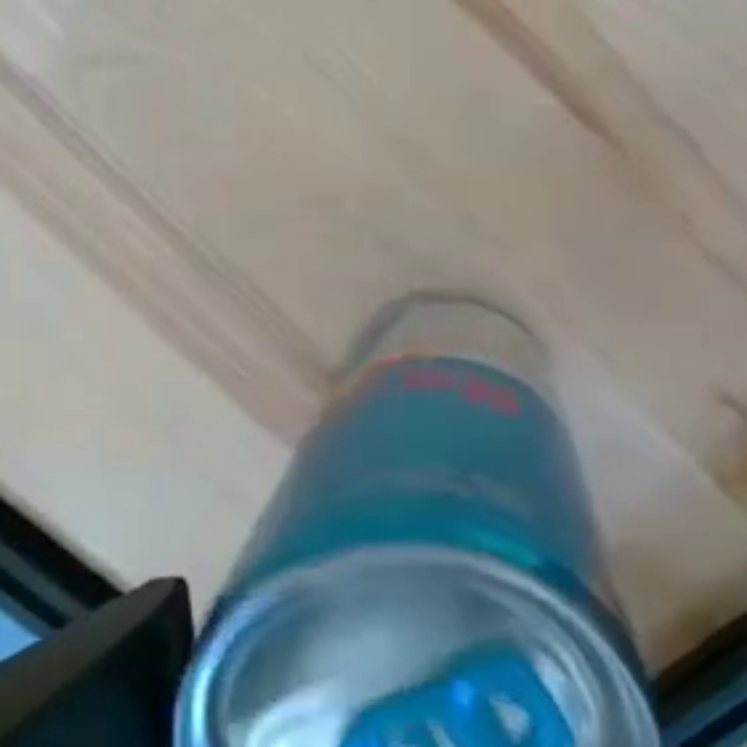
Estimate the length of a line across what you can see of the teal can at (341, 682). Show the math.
Actual span ≈ 4.5 cm
Opposite edges: (177, 733), (604, 602)
Apparent span = sqrt((604 - 177)^2 + (733 - 602)^2) = 447 px
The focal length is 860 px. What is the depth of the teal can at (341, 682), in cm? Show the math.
Distance from the camera = focal length * actual span / apparent span = 860 * 4.5 / 447 = 8.7 cm
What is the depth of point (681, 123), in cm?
18.9
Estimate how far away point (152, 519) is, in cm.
24.4
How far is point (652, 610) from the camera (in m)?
0.24
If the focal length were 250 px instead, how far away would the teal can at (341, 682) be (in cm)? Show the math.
Distance from the camera = focal length * actual span / apparent span = 250 * 4.5 / 447 = 2.5 cm
